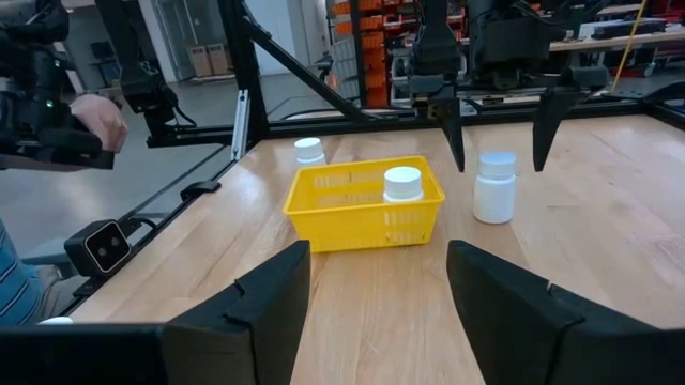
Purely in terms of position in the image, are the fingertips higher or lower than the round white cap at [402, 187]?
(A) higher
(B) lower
(B) lower
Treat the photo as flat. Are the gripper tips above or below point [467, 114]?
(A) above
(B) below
(B) below
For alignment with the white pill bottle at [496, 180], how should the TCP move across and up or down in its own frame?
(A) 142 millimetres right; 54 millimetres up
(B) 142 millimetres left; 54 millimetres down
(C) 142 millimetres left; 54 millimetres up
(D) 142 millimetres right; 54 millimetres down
(D) 142 millimetres right; 54 millimetres down
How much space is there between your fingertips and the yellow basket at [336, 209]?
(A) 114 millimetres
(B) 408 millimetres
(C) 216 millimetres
(C) 216 millimetres
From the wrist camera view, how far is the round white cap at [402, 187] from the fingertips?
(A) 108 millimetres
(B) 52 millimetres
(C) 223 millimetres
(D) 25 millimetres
(C) 223 millimetres
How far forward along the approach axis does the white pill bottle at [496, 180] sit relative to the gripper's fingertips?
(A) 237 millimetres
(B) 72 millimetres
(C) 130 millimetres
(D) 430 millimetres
(A) 237 millimetres
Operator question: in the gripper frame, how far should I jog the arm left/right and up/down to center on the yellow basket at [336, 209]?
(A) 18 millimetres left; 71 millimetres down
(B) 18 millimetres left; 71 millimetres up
(A) 18 millimetres left; 71 millimetres down
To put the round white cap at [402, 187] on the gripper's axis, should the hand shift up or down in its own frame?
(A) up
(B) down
(B) down
